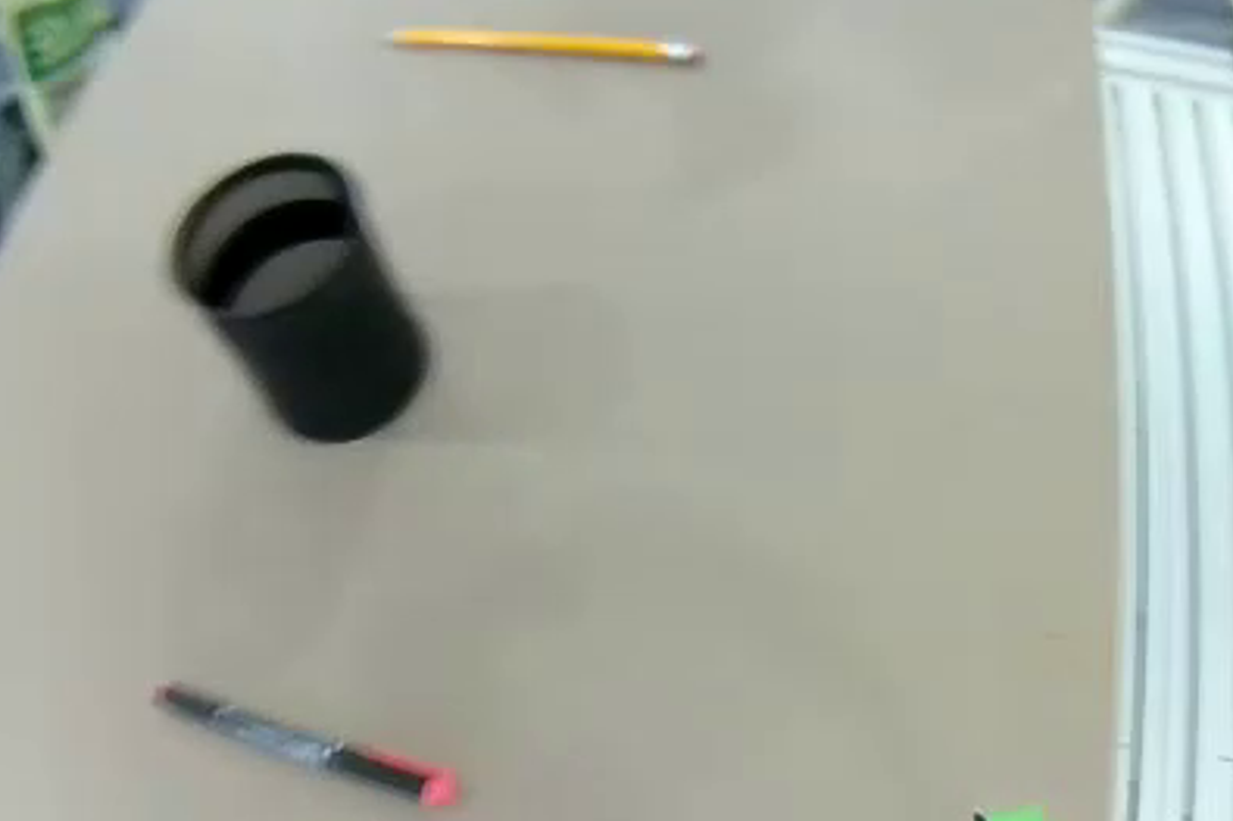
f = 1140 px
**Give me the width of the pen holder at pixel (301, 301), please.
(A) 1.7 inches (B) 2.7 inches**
(B) 2.7 inches

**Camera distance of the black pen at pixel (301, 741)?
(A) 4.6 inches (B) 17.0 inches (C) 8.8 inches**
(B) 17.0 inches

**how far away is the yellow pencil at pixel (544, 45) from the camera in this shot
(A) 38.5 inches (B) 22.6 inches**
(B) 22.6 inches

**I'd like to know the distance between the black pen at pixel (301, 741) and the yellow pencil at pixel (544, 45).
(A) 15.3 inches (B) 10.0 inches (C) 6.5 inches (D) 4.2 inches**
(A) 15.3 inches

